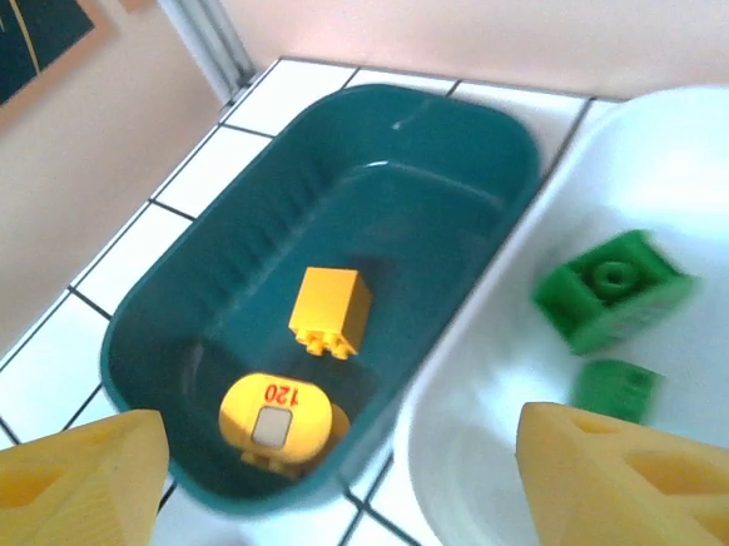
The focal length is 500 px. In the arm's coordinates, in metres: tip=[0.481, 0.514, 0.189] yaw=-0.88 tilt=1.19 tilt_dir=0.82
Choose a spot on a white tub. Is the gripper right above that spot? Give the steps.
White tub: at (479, 383)
Going straight down, the gripper lands at: (432, 537)
Gap right in the picture ≈ 0.024 m
Gap up in the picture ≈ 0.072 m
Picture right, in the arm's axes = (cos(yaw), sin(yaw)) = (cos(-0.88), sin(-0.88)) = (0.637, -0.771)
Picture up, in the arm's axes = (-sin(yaw), cos(yaw)) = (0.771, 0.637)
Move = gap right × picture right + gap up × picture up = 0.024 × (0.637, -0.771) + 0.072 × (0.771, 0.637) = (0.071, 0.027) m
New position = tip + move = (0.481, 0.514) + (0.071, 0.027) = (0.552, 0.541) m
Length of the move = √(0.071² + 0.027²) = 0.076 m
Lined up (within 0.02 m)? 0.076 ≥ 0.02, so no
